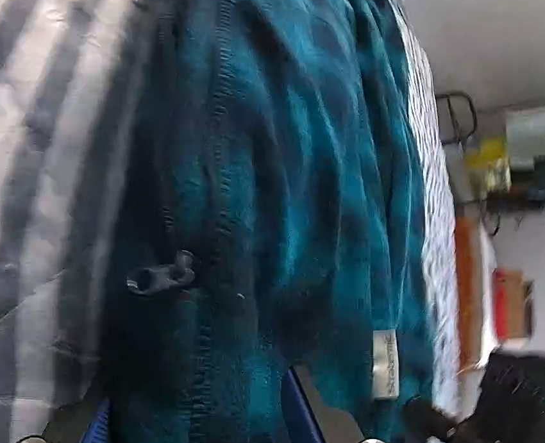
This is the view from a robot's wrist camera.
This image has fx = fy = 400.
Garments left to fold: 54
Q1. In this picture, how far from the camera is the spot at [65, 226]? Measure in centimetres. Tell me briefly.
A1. Looks like 10.0 centimetres.

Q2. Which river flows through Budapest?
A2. The Danube

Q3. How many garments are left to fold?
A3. There are 54 garments left to fold.

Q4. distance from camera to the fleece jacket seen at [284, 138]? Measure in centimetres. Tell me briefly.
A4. About 14.0 centimetres from the camera.

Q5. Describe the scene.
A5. A teal garment with a zipper lies across most of the view, with a striped grey and white fabric on the left. Dark gripper parts show along the bottom edge. The background on the right is blurry, with some yellow, red and brown items.

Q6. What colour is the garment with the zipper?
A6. The garment is teal.

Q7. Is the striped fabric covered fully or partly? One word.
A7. Partly

